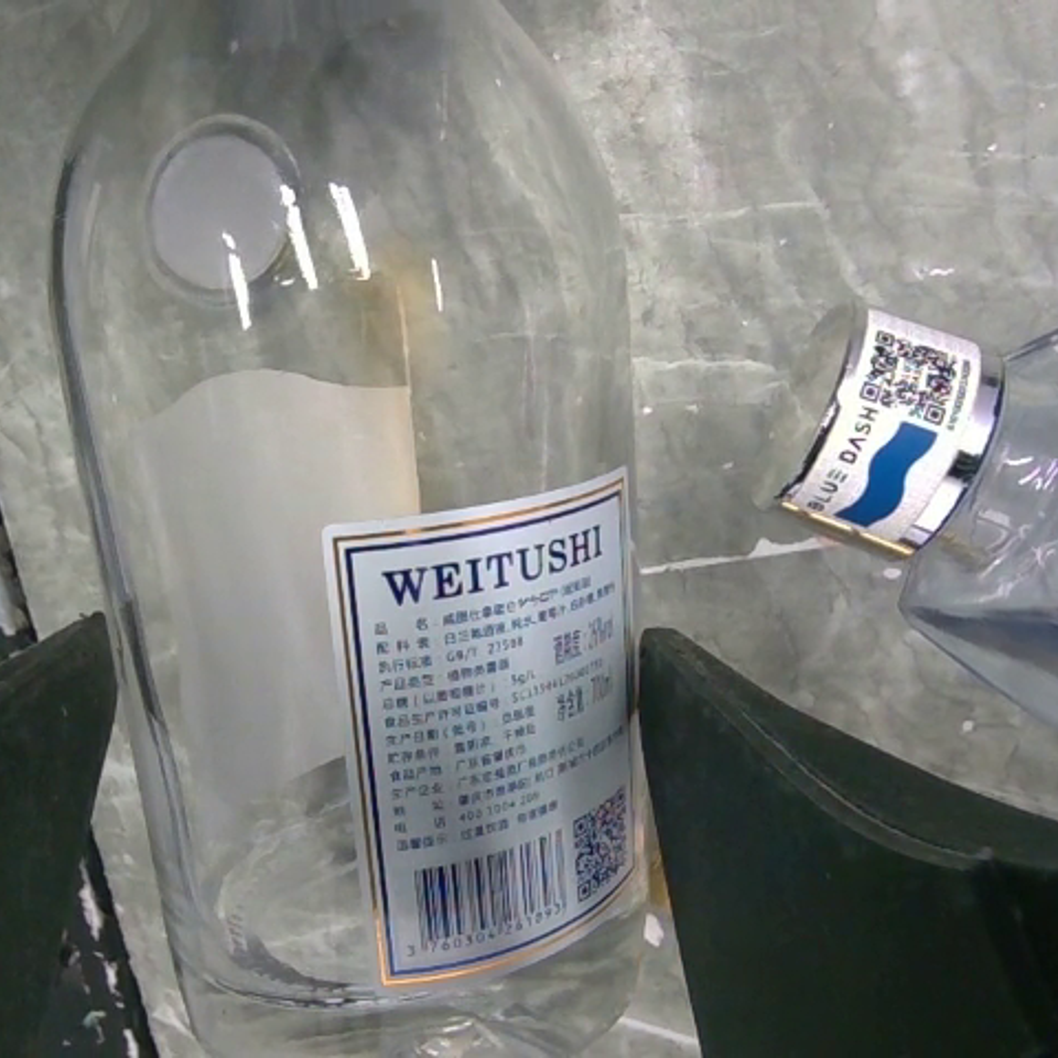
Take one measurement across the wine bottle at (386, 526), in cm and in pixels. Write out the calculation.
Real size ≈ 7.4 cm
Edges: (97, 535), (628, 520)
Size in the image = √((628 − 97)² + (535 − 520)²) = 531 px
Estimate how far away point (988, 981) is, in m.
0.06
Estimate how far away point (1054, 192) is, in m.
0.17
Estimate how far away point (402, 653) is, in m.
0.12
